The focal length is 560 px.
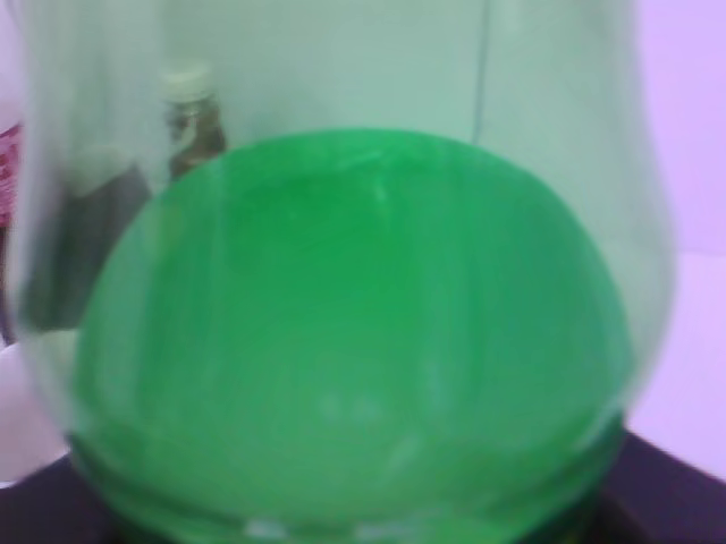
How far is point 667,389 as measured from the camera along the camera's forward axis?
12.03 inches

